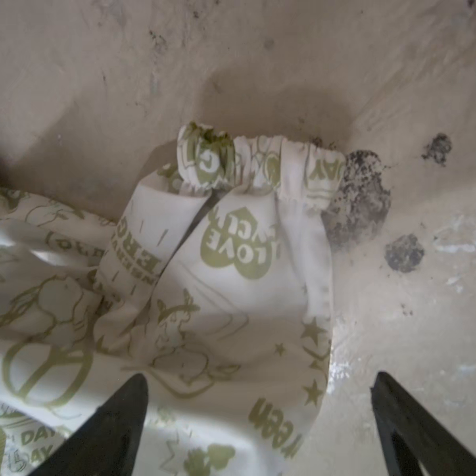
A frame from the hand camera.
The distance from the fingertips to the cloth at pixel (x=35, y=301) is 11 centimetres.
